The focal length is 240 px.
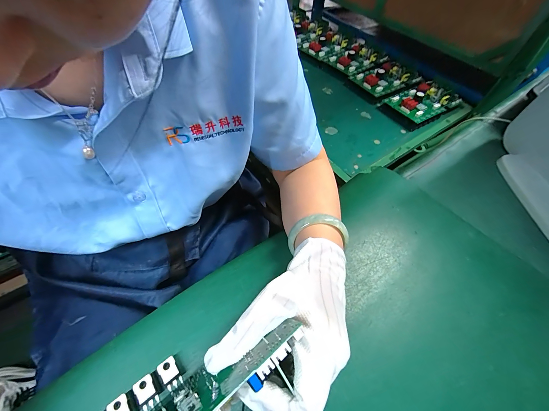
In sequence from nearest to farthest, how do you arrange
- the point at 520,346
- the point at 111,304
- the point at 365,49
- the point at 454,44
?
the point at 520,346
the point at 111,304
the point at 454,44
the point at 365,49

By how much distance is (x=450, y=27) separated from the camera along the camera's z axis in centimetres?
62.6

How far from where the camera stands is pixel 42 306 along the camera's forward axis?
0.350 meters

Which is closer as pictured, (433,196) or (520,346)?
(520,346)

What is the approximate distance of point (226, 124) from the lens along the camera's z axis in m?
0.255

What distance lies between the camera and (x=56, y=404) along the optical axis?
21.5cm

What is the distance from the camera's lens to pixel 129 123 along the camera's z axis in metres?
0.226

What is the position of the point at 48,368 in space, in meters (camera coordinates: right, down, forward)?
(-0.281, 0.203, 0.295)

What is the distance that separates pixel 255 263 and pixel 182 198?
4.75 inches

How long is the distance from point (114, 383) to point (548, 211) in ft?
1.928

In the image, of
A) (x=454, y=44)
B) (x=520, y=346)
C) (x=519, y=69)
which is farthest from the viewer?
(x=454, y=44)

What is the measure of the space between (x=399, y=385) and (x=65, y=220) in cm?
39.6

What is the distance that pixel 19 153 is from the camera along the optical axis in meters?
0.206

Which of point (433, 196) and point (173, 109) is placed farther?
point (433, 196)

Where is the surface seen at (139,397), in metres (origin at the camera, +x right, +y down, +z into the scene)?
(-0.121, 0.172, 0.212)

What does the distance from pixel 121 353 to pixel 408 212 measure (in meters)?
0.394

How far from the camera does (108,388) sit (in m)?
0.218

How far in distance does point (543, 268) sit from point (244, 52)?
450 millimetres

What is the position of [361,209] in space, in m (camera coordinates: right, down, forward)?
(0.129, 0.006, 0.353)

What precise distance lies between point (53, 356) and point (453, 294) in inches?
19.75

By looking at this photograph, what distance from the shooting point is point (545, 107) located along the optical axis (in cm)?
37.3

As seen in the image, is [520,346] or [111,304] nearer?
[520,346]

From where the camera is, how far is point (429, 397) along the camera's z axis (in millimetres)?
234
